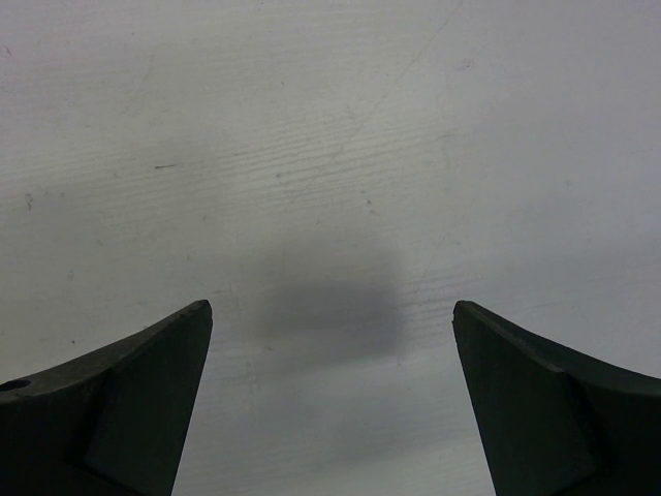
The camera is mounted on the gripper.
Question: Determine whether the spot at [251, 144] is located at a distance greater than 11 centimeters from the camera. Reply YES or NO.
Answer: YES

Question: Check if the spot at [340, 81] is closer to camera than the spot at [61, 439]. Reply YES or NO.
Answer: NO

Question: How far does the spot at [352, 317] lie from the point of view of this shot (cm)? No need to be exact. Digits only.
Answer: 20

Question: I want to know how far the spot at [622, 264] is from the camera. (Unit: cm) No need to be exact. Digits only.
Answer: 20

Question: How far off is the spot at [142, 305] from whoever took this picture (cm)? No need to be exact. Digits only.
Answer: 19

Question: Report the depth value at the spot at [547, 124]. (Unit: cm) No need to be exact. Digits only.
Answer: 19

